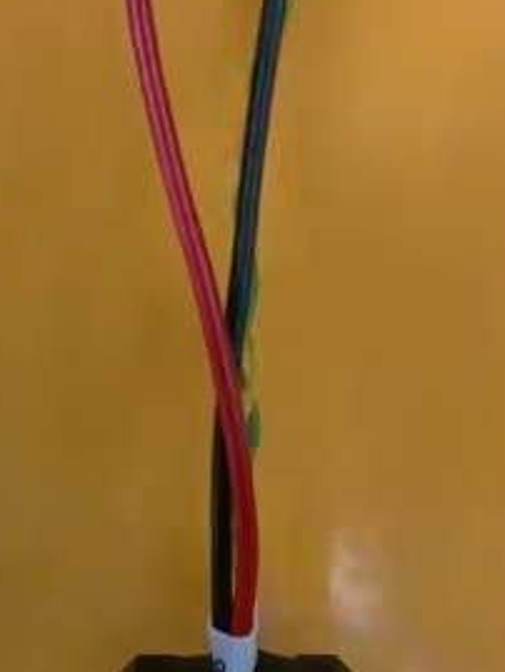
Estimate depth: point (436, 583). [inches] 4.5
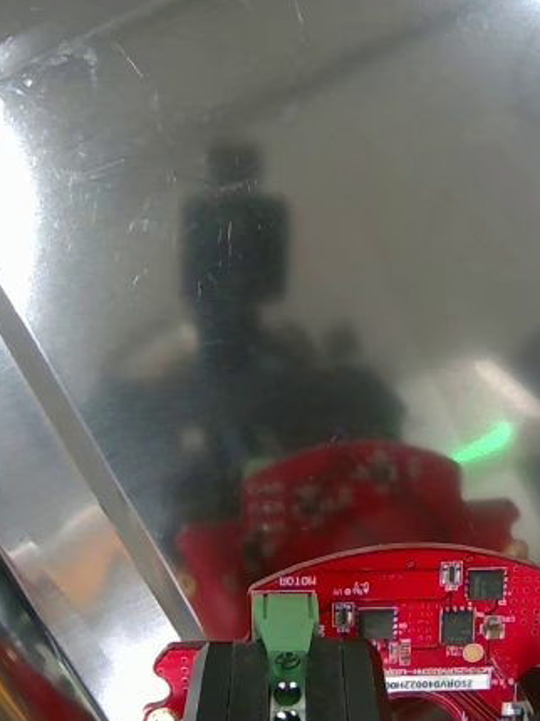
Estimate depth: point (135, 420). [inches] 5.0
